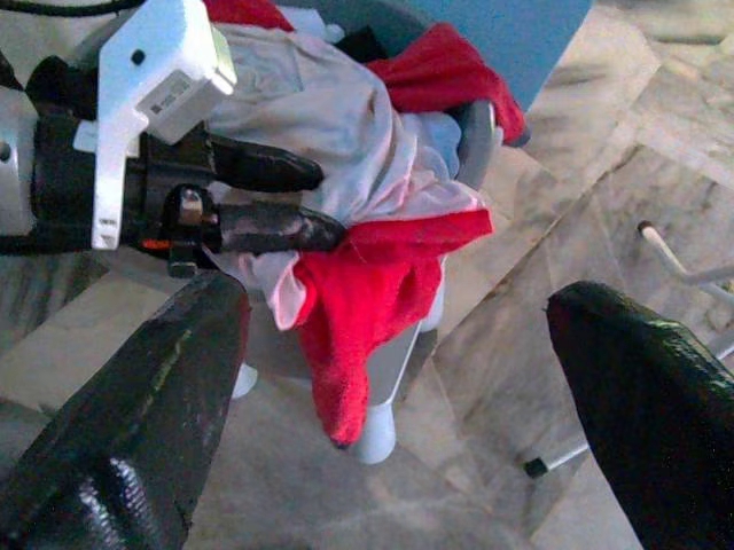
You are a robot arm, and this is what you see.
If I'm looking through this camera, how far away is point (420, 525)? Give it in metres. Seen from the camera, point (420, 525) lies at a depth of 0.700 metres.
If I'm looking through this camera, how far away is point (420, 226)? Give it in metres. Seen from the camera, point (420, 226) lies at a depth of 0.257 metres.
If I'm looking through this camera, how far away is point (631, 89)? Give it in metres. Seen from the camera, point (631, 89) lies at a depth of 1.194 metres.
